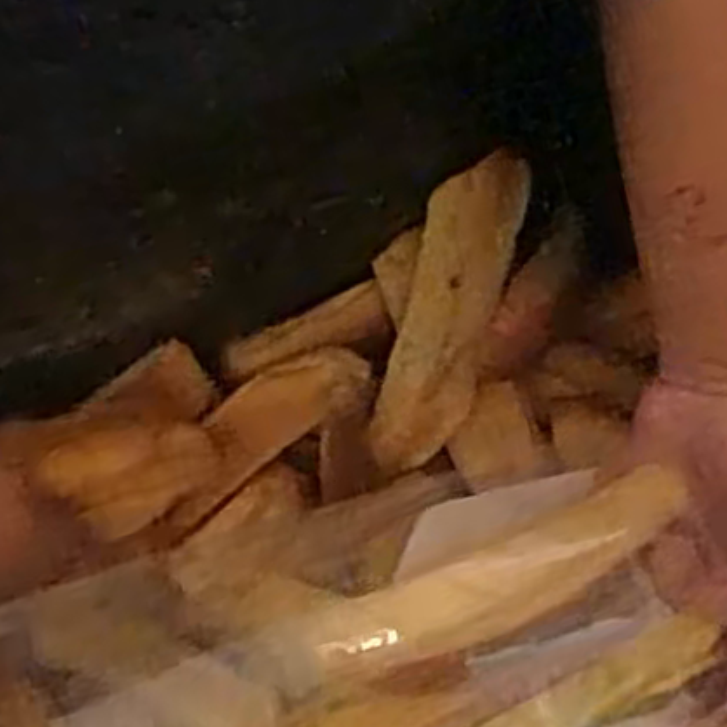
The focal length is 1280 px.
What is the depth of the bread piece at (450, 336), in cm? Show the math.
Edge pixels: (496, 155), (399, 475)
Actual size ≈ 15.0 cm
Size in the image = √((496 − 399)² + (475 − 155)²) = 334 px
Distance from the camera = focal length × actual size / size in the image = 1280 × 15.0 / 334 = 57.5 cm
